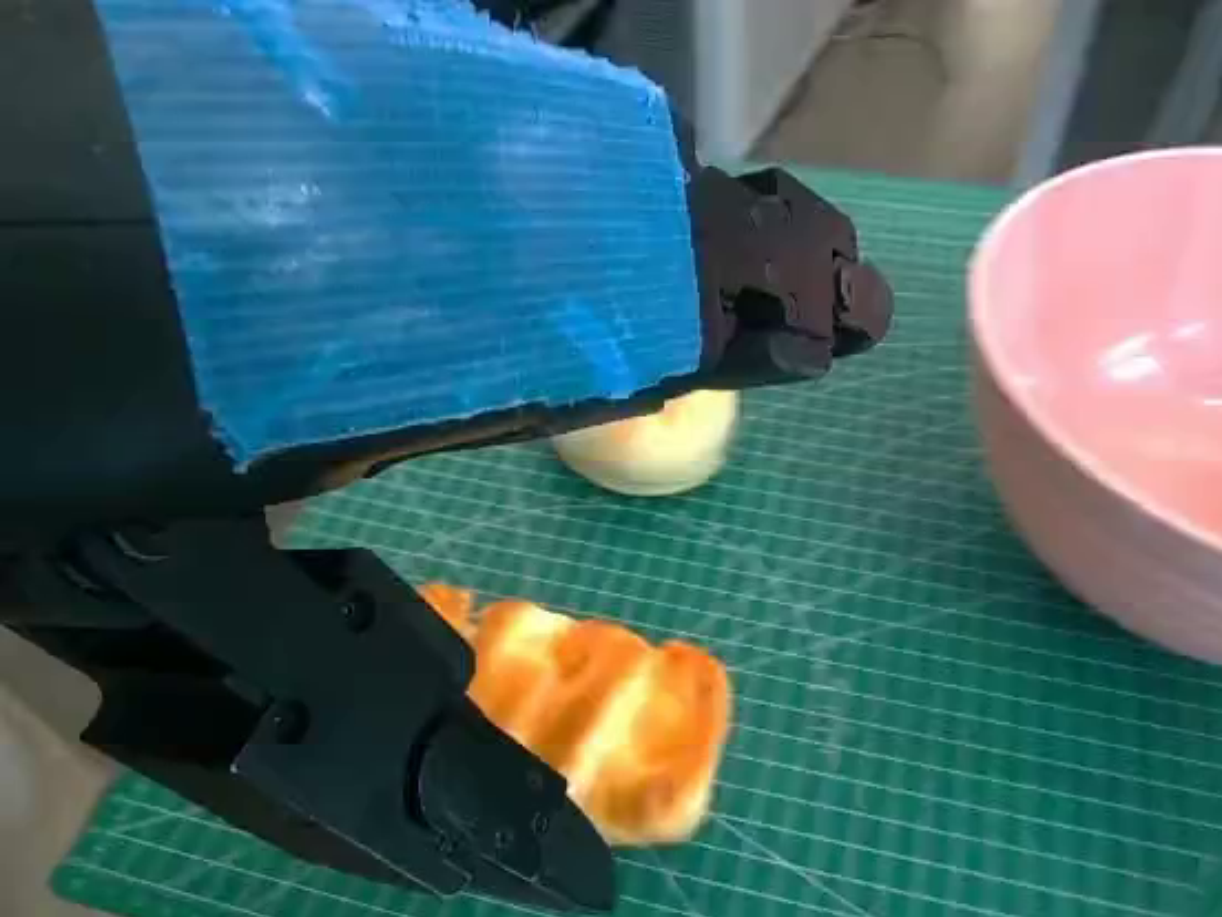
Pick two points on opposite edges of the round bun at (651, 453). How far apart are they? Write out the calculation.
Actual size ≈ 6.0 cm
Opposite edges: (582, 476), (736, 427)
Size in the image = √((736 − 582)² + (476 − 427)²) = 162 px
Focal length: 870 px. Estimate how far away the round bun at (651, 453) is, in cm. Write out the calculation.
Depth = focal length × actual size / size in the image = 870 × 6.0 / 162 = 32.2 cm
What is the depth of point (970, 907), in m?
0.235
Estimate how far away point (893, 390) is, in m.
0.364
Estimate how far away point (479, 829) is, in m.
0.092
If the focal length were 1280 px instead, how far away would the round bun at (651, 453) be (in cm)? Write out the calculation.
Depth = focal length × actual size / size in the image = 1280 × 6.0 / 162 = 47.4 cm
